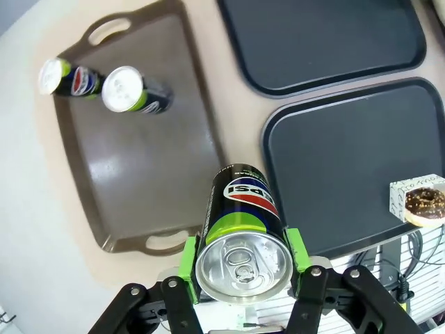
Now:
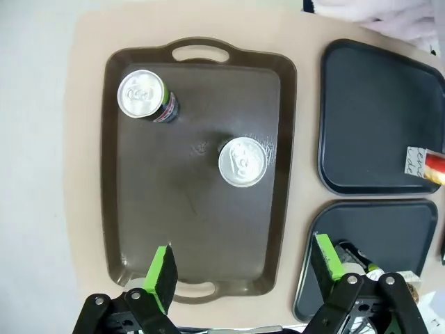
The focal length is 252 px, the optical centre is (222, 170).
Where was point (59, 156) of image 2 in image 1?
[43, 156]
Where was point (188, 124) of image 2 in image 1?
hidden
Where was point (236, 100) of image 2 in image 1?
[146, 52]
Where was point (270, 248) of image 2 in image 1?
hidden
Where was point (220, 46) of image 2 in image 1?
[118, 16]
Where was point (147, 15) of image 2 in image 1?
[70, 24]
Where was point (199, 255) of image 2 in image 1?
[165, 205]
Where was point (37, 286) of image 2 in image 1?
[62, 279]
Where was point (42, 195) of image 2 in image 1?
[41, 194]
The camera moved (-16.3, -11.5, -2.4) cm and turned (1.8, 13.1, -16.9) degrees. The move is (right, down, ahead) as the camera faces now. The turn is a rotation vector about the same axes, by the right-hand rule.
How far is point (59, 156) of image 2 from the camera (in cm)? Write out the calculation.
Same point in image 1: (43, 156)
Lens distortion: too large to triangulate
Depth ≈ 37.4 cm
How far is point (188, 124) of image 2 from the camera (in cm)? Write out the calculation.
Same point in image 1: hidden, so can't triangulate
Depth ≈ 36.9 cm
